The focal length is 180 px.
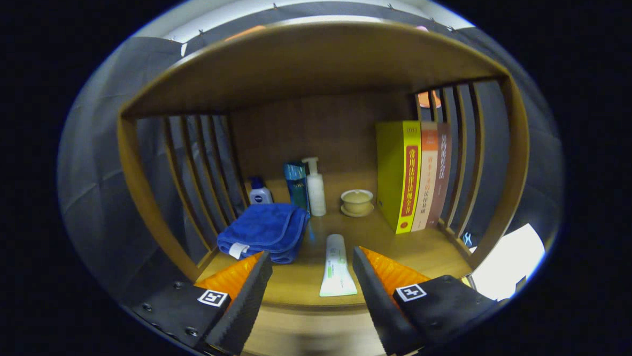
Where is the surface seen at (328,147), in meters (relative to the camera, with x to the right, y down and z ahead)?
(0.040, -0.110, 0.544)

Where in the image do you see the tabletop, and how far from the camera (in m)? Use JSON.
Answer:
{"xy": [423, 248], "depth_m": 0.361}

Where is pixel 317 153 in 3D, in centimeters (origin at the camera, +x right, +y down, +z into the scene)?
(0.5, -8.8, 55.4)

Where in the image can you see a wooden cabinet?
[306, 63]

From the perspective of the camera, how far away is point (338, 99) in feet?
1.571

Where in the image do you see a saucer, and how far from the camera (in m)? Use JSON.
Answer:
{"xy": [357, 202], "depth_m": 0.526}

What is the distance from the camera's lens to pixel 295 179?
20.10 inches

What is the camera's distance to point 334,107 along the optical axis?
489mm

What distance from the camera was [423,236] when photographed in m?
0.407

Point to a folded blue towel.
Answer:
(263, 230)

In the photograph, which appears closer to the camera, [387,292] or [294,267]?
[387,292]

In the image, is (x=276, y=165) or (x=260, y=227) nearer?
(x=260, y=227)

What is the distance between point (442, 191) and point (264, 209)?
20.33 inches

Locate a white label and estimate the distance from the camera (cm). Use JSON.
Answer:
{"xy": [239, 250], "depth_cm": 35.2}

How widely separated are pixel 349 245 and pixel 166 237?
1.498 ft

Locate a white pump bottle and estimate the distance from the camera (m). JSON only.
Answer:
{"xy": [315, 188], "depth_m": 0.533}

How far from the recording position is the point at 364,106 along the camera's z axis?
47.9 cm

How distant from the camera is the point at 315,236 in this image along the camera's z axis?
1.593ft

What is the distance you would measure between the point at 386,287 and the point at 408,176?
0.362 meters

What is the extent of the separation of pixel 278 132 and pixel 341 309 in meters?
0.569

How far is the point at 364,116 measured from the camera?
1.618 feet

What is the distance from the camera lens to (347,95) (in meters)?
0.472

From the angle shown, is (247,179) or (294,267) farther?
(247,179)
